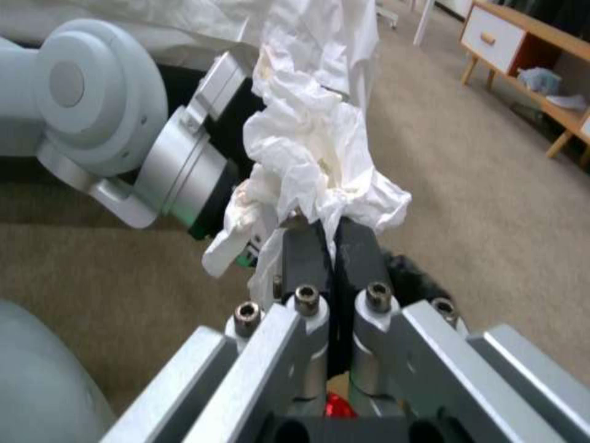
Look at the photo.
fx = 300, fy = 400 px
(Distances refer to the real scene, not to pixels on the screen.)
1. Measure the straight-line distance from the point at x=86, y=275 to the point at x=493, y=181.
1460 millimetres
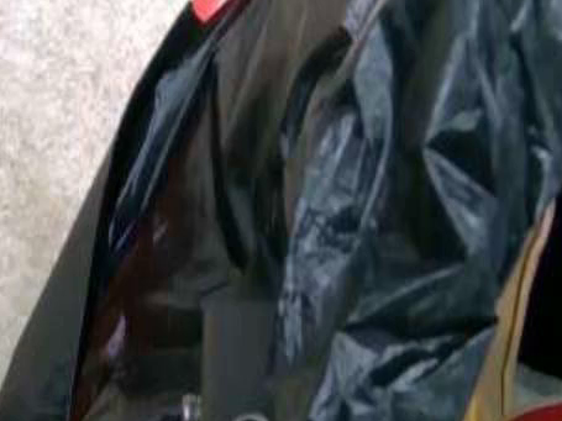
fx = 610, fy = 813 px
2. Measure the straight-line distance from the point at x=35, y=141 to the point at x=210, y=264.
391 millimetres
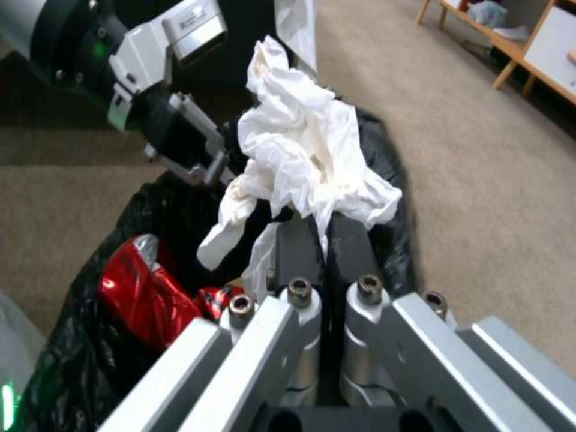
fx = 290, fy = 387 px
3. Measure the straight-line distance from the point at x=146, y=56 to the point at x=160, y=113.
32 millimetres
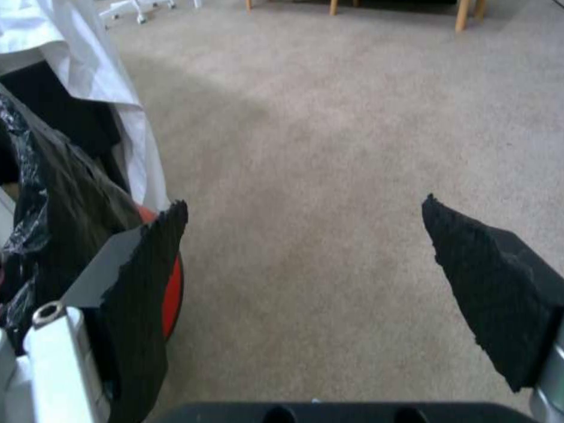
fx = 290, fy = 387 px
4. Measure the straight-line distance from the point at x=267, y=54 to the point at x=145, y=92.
588 millimetres
